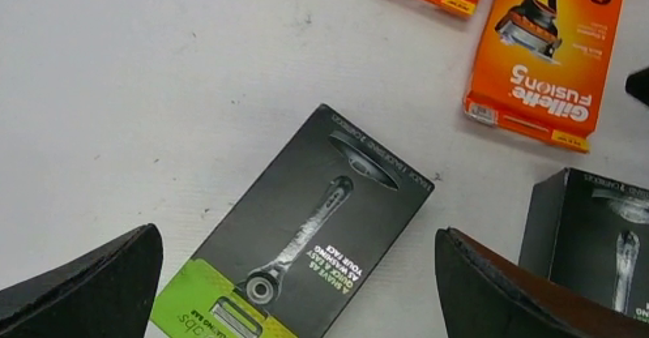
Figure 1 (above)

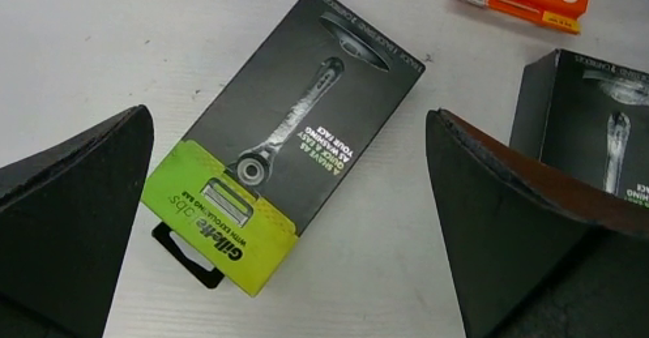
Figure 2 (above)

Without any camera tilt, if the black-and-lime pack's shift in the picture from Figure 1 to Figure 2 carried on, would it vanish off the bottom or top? top
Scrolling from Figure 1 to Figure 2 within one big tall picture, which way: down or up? down
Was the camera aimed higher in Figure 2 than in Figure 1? no
